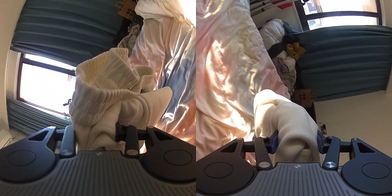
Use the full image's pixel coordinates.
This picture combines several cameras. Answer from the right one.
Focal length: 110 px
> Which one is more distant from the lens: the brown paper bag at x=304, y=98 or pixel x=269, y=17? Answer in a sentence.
Given the brown paper bag at x=304, y=98 and pixel x=269, y=17, the farther one from the lens is the brown paper bag at x=304, y=98.
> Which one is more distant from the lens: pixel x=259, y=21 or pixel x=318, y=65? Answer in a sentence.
Given pixel x=259, y=21 and pixel x=318, y=65, the farther one from the lens is pixel x=318, y=65.
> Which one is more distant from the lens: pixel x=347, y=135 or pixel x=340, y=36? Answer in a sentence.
Given pixel x=347, y=135 and pixel x=340, y=36, the farther one from the lens is pixel x=347, y=135.
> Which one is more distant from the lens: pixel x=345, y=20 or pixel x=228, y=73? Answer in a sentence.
Given pixel x=345, y=20 and pixel x=228, y=73, the farther one from the lens is pixel x=345, y=20.
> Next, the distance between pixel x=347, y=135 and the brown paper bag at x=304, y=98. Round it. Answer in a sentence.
A straight line from pixel x=347, y=135 to the brown paper bag at x=304, y=98 would be 0.9 m long.
